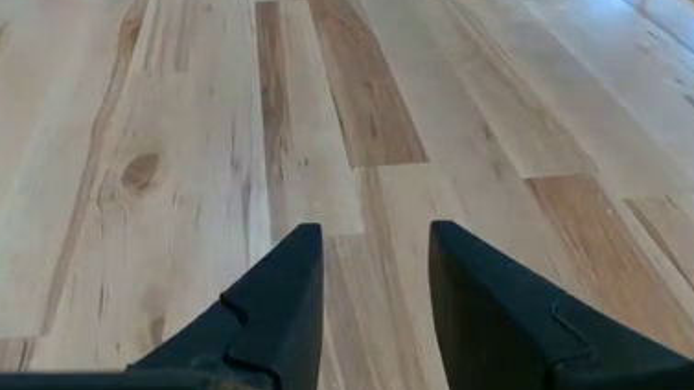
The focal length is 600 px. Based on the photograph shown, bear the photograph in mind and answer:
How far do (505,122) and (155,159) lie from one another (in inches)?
8.00

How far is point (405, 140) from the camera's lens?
13.46 inches

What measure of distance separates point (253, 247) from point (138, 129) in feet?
0.398

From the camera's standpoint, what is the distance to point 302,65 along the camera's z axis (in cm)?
40.6

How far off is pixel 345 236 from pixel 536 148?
130 mm

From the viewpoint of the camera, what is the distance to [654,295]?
0.260 m

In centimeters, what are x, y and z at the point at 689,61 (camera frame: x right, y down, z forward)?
(24.2, -9.5, 42.5)

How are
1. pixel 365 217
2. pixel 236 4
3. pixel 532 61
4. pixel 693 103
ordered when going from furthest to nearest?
pixel 236 4 → pixel 532 61 → pixel 693 103 → pixel 365 217

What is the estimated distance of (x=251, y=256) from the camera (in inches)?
10.58

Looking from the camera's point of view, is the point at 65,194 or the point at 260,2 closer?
the point at 65,194

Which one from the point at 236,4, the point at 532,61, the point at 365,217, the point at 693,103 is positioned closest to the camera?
the point at 365,217

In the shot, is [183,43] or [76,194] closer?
[76,194]

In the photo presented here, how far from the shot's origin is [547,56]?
42.5 centimetres

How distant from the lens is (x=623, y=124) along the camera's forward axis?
0.360 metres

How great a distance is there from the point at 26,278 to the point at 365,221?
0.500ft

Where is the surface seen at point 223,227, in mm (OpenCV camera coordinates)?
(-58, 15, 282)

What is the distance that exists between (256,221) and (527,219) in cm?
13.0

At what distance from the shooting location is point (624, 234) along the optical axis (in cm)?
28.8

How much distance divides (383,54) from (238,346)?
37.8cm

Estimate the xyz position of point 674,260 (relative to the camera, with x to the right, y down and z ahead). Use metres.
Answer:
(0.146, 0.029, 0.276)

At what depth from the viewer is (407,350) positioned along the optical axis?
23.5 cm

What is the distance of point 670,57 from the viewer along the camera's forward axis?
429 millimetres

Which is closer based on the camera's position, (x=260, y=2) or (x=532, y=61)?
(x=532, y=61)
